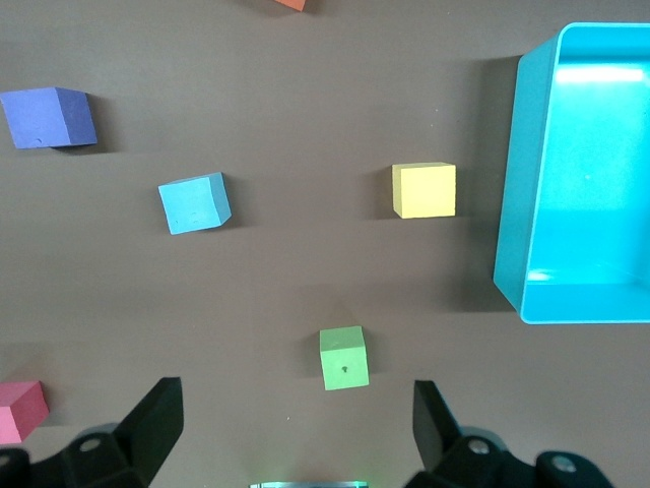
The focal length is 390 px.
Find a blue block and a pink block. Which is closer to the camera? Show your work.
Blue block: at (195, 202), depth ≈ 45.9 cm
Pink block: at (23, 409), depth ≈ 55.3 cm
Compare the depths: 45.9 < 55.3
Closer: blue block
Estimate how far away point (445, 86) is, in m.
0.485
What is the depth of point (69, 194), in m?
0.515
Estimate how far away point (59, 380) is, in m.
0.590
